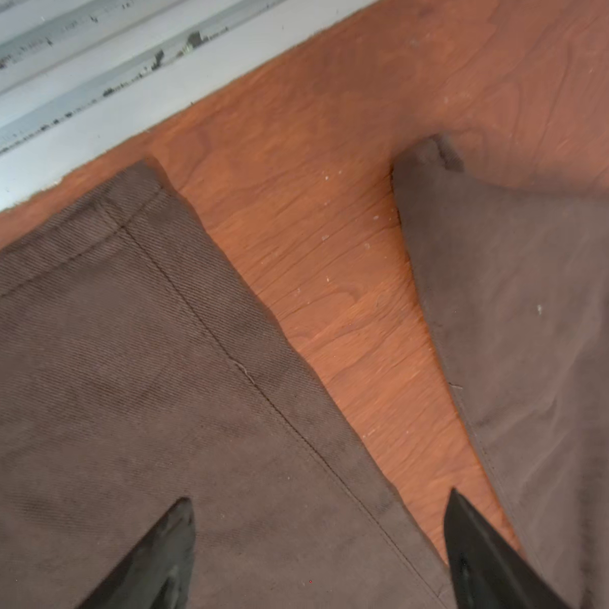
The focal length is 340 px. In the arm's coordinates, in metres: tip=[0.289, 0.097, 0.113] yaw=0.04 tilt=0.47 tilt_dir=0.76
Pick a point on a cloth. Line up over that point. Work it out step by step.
Cloth: pixel (548, 277)
Where the gripper would land: (251, 383)
Offset right in the image ≈ 0.221 m
Offset up in the image ≈ 0.049 m
Image right, in the arm's axes = (cos(yaw), sin(yaw)) = (cos(0.04), sin(0.04)) = (0.999, 0.040)
Image up, in the arm's axes = (-sin(yaw), cos(yaw)) = (-0.040, 0.999)
Move = offset right × image right + offset up × image up = 0.221 × (0.999, 0.040) + 0.049 × (-0.040, 0.999) = (0.219, 0.058) m
New position = tip + move = (0.289, 0.097) + (0.219, 0.058) = (0.508, 0.155) m
Distance to move = √(0.219² + 0.058²) = 0.227 m
Lined up to begin with (within 0.02 m)? 0.227 ≥ 0.02, so no
